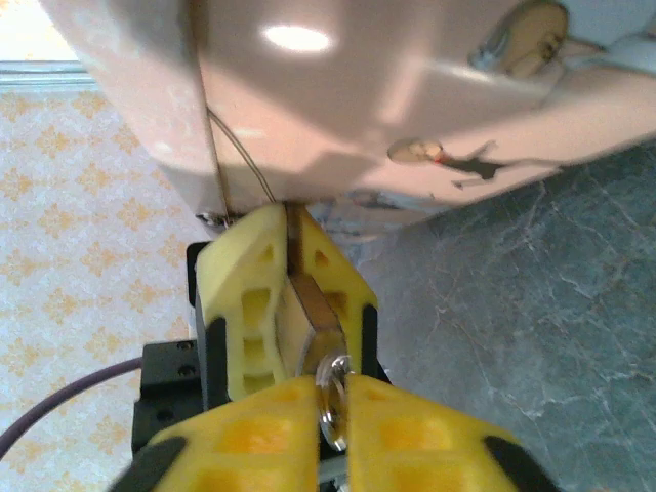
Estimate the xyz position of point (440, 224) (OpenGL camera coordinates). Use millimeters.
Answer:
(56, 9, -210)

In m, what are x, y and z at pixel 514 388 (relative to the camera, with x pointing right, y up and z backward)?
(0.075, -0.060, -0.164)

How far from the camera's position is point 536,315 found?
0.482ft

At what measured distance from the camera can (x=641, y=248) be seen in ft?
0.345

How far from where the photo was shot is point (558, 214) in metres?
0.131

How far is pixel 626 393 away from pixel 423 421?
8.2 centimetres

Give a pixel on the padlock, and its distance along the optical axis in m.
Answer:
[305, 313], 0.099 m

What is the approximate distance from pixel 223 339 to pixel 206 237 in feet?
2.081

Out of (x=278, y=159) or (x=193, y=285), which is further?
(x=193, y=285)

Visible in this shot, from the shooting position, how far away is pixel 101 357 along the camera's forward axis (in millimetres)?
649

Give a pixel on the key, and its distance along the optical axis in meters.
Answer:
[330, 387], 0.092 meters

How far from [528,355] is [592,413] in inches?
1.18

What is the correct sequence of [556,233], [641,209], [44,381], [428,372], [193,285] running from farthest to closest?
[44,381] → [428,372] → [193,285] → [556,233] → [641,209]

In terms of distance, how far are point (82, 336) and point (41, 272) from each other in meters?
0.127

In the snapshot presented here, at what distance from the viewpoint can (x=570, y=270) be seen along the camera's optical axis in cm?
12.9

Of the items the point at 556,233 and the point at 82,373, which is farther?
the point at 82,373

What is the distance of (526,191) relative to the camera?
14.4 cm

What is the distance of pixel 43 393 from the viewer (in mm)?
625

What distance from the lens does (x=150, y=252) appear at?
2.272 feet
